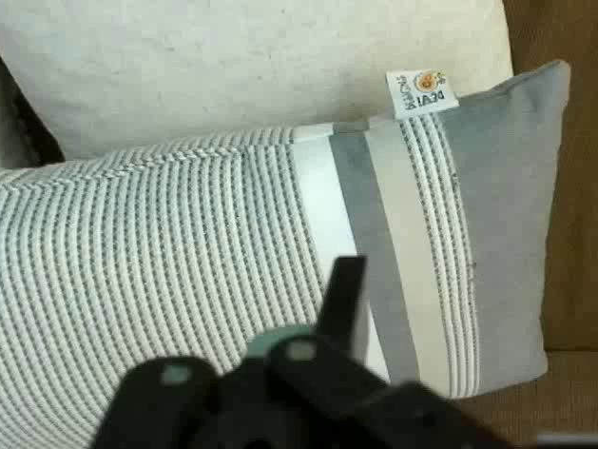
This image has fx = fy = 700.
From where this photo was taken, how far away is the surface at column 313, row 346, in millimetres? 118 millimetres or so.
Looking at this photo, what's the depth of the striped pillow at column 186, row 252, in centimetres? Approximately 47.6 centimetres.
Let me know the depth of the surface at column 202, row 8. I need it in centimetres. Maybe 48.4 centimetres.
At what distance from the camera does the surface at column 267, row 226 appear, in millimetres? 463 millimetres or so.
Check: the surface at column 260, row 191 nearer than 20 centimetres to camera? no
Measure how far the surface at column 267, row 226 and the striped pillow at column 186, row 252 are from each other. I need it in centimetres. Somewhere around 5.6 centimetres.
